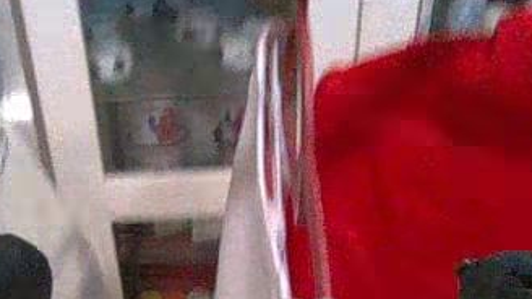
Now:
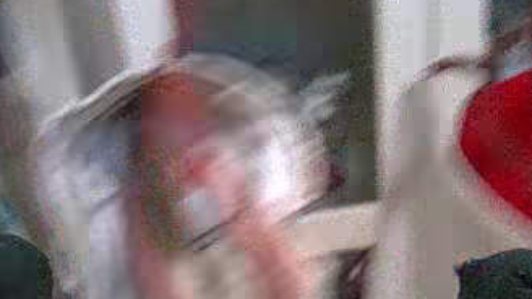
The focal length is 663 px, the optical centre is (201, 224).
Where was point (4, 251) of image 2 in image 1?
on the gripper
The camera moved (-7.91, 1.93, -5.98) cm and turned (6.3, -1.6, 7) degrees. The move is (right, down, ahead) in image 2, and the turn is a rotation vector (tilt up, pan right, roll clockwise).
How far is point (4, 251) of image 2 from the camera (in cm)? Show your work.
Same point in image 1: it moves with the camera, so can't triangulate
Depth ≈ 9.6 cm
